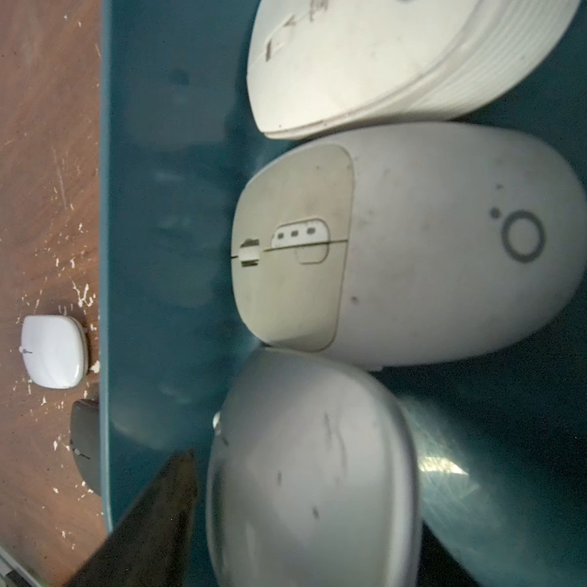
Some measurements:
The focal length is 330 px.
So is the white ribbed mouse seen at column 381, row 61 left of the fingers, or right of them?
right
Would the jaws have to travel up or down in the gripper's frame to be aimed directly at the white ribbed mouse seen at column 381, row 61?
up
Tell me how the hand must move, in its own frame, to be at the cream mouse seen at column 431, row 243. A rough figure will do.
right: 0.04 m, up: 0.06 m, forward: 0.01 m
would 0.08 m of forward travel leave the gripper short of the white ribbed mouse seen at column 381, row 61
no
